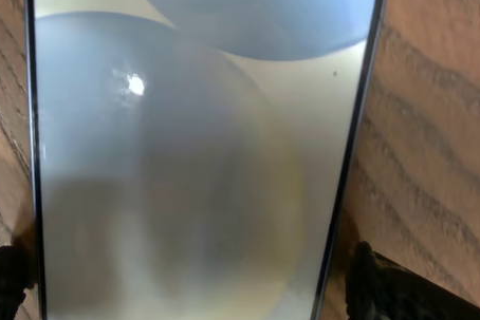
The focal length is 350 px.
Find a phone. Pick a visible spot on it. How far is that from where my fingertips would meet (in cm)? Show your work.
Where the fingertips would meet: at (186, 265), depth ≈ 9.5 cm
Phone: at (200, 50), depth ≈ 8.0 cm
Forward = object depth − fingertip depth = 8.0 − 9.5 = -1.5 cm
Right of the fingertips ≈ 0.3 cm
Down from the fingertips ≈ -5.6 cm
Distance = √(forward² + right² + down²) = √((-1.5)² + 0.3² + (-5.6)²) = 5.8 cm
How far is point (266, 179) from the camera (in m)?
0.09
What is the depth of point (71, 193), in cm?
9.0
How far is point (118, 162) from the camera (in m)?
0.09
